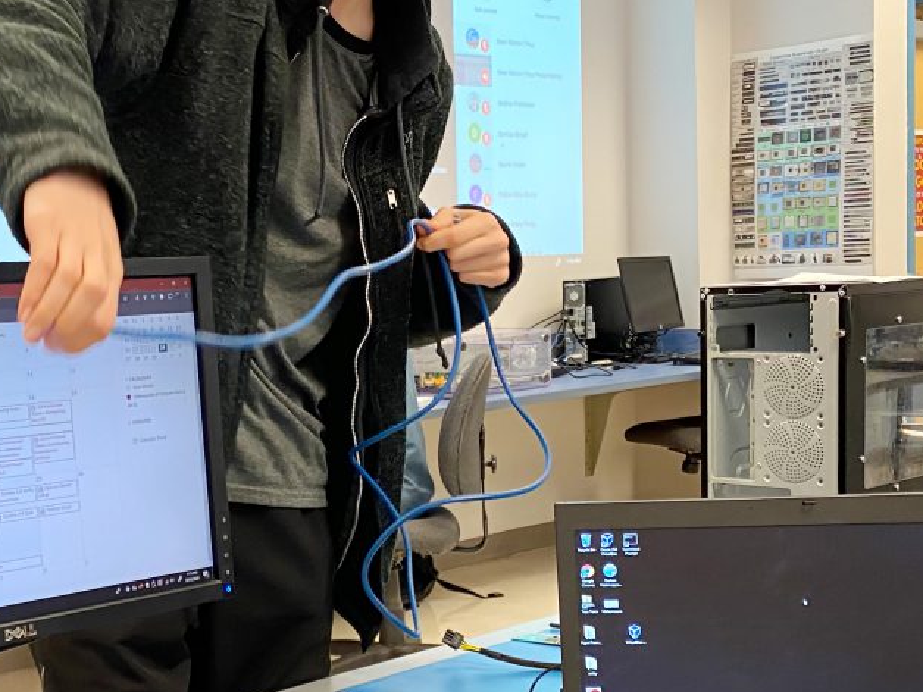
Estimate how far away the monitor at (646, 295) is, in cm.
549.2
